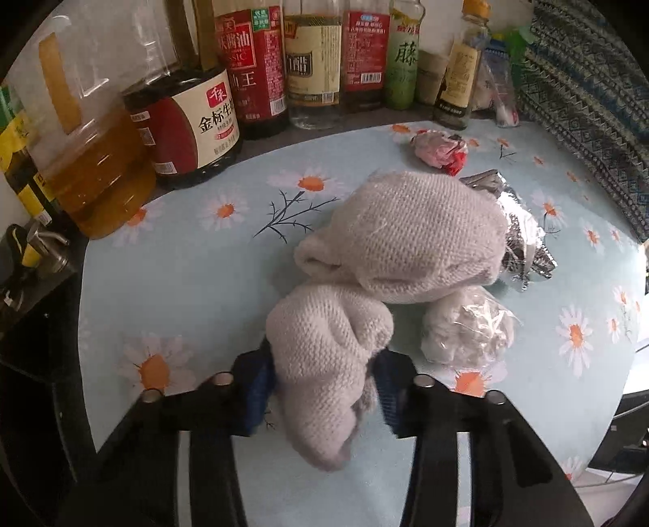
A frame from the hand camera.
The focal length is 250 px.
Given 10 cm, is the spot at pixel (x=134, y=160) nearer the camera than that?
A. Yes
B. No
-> B. No
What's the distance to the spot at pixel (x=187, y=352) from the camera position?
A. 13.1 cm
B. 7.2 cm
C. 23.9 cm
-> A. 13.1 cm
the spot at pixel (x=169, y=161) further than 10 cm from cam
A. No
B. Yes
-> B. Yes
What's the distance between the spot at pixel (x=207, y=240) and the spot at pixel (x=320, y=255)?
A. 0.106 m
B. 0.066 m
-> A. 0.106 m
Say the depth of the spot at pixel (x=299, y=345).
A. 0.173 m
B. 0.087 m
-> B. 0.087 m
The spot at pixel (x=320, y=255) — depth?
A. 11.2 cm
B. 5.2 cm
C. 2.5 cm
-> A. 11.2 cm
